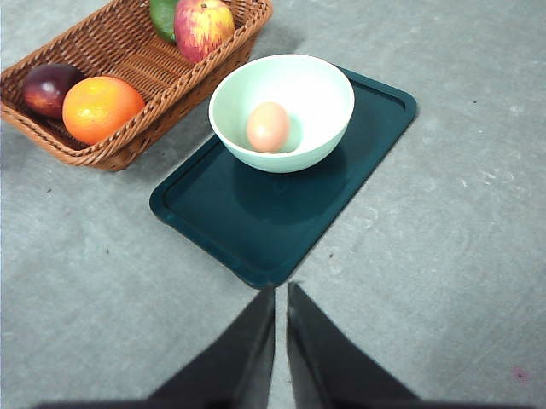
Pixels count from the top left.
What's the camera's distance to pixel (296, 372)? Give it in mm.
Answer: 98 millimetres
Depth check: which is nearer the camera, pixel (102, 280) or pixel (375, 95)?
Answer: Pixel (102, 280)
Can you tell how far pixel (349, 375) is from the camera? Give it in mm.
Answer: 74 millimetres
